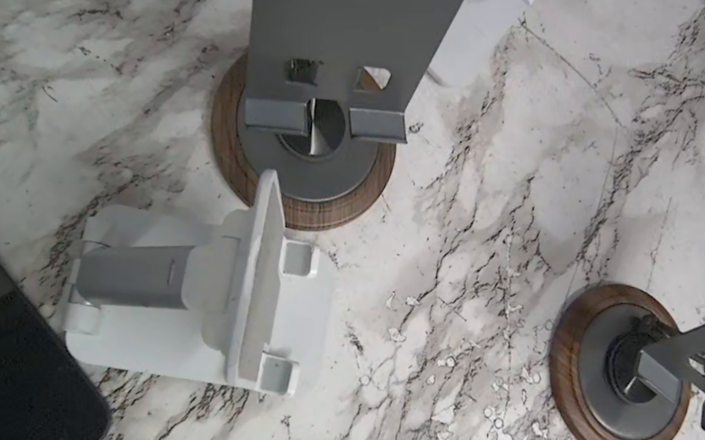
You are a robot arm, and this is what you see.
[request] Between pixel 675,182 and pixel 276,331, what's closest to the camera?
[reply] Pixel 276,331.
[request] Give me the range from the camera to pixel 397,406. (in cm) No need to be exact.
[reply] About 28 cm.
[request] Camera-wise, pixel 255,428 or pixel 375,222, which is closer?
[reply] Pixel 255,428.
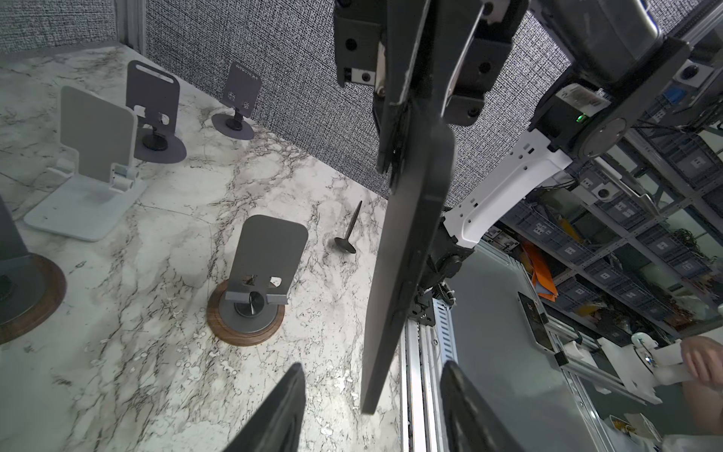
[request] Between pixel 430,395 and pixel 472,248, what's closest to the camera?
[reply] Pixel 430,395.
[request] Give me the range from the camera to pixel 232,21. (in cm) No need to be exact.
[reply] About 56 cm.
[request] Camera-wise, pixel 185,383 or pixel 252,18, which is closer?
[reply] Pixel 185,383.
